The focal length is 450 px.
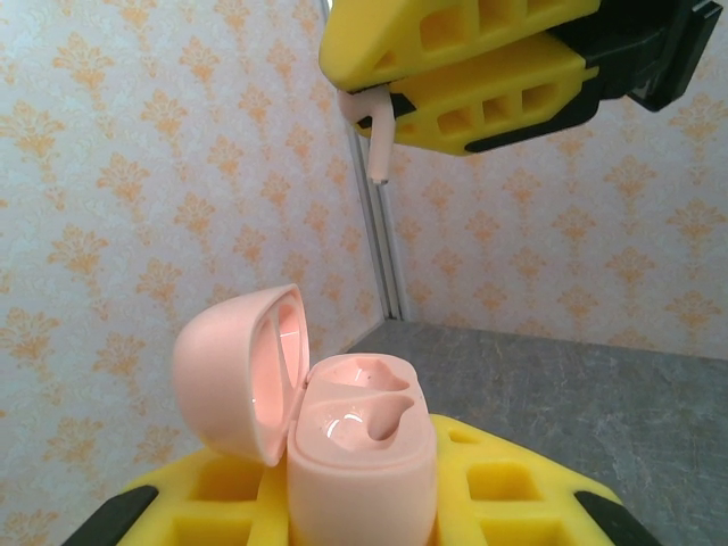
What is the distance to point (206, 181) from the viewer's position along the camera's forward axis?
1.908 ft

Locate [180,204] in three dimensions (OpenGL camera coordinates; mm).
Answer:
(-221, 87, -554)

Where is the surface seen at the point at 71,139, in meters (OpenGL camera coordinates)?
(-0.297, 0.139, -0.458)

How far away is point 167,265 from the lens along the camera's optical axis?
21.44 inches

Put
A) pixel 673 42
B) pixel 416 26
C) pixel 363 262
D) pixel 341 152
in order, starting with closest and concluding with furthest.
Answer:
1. pixel 416 26
2. pixel 673 42
3. pixel 341 152
4. pixel 363 262

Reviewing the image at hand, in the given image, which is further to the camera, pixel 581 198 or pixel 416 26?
pixel 581 198

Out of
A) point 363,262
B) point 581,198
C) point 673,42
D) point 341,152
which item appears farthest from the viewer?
point 363,262

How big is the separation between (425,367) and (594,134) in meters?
0.392

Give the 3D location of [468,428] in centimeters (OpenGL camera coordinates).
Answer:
(1.9, -2.7, -7.8)

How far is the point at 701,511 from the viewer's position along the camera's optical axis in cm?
36.2

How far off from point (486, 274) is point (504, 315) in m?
0.078

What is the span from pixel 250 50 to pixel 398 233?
391 millimetres

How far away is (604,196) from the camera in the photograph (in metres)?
0.608

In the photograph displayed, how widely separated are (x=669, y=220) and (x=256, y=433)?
2.188 feet

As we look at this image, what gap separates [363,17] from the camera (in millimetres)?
103

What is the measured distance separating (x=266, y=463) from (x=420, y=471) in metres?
0.022

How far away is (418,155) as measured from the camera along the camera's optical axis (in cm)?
75.6

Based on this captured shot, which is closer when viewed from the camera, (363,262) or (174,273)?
(174,273)

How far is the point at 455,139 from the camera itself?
0.437ft

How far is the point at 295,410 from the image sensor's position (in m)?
0.073

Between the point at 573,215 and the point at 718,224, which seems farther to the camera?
the point at 573,215

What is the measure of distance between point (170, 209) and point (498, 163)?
47.3 centimetres

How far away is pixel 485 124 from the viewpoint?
5.11 inches
